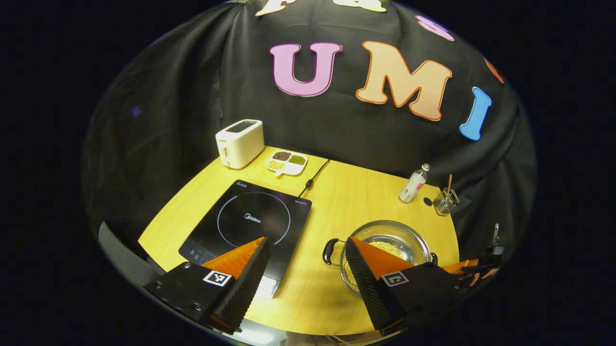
[request] Which of the point at (357, 146) or the point at (407, 255) is the shorter distance from the camera?
[reply] That would be the point at (407, 255).
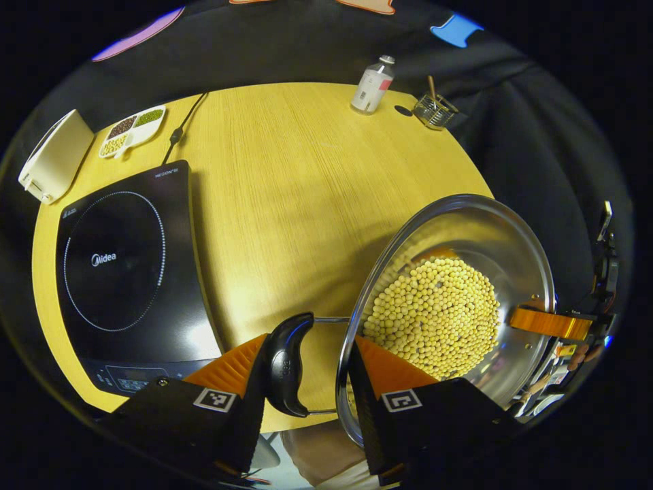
[request] Which of the point at (381, 348) or the point at (299, 237) is the shorter distance from the camera?
[reply] That would be the point at (381, 348).
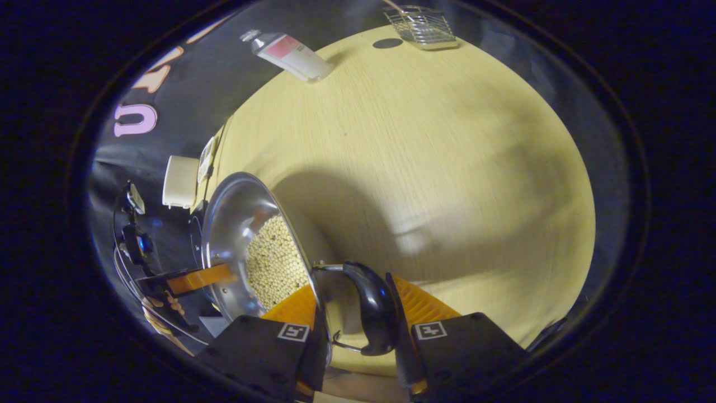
[request] Which of the point at (465, 150) or the point at (231, 169) is the shorter distance from the camera?
[reply] That would be the point at (465, 150).
